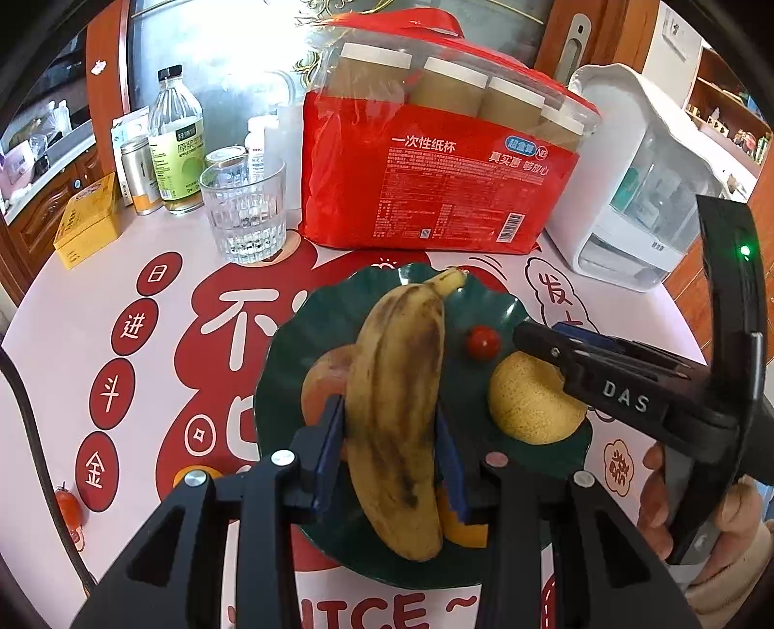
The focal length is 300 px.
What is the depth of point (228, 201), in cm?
20.5
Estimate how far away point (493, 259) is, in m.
0.325
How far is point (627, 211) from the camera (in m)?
0.249
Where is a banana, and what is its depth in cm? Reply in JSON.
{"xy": [391, 396], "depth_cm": 10.3}
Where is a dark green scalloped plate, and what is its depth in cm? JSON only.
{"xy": [332, 317], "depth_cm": 21.3}
